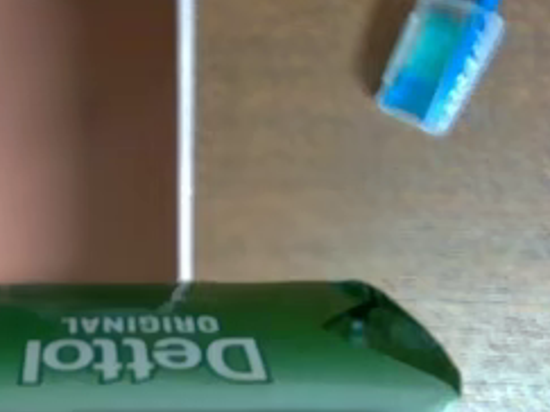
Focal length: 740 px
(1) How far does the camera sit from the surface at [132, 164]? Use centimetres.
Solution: roughly 24.0 centimetres
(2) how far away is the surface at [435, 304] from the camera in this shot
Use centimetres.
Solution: roughly 26.7 centimetres
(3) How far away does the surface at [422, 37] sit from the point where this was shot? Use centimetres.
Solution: roughly 23.5 centimetres
